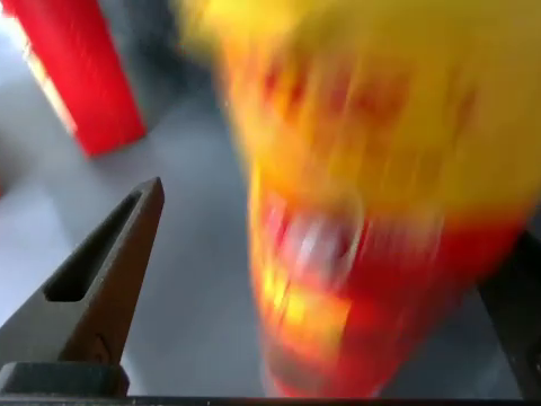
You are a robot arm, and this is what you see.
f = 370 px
[request] what is distance of the surface at (417, 262) to the camera
Use mm. Just the number.
[reply] 73
[request] Find the distance between the surface at (175, 108) and the surface at (198, 245). Use mm. Just the number.
[reply] 166
[request] Where along the depth axis is the surface at (198, 245), counting from the camera (mm)? Just the number.
[reply] 280
[request] Which is farther out, the surface at (175, 108) or the surface at (23, 284)?
[reply] surface at (175, 108)
[request] Tell me the distance between the camera and the surface at (204, 181). Use mm. Just the number.
[reply] 318
[request] The surface at (71, 372) nearer to the lens than the surface at (10, 58)? Write 1 for yes and 0 for no.
[reply] 1
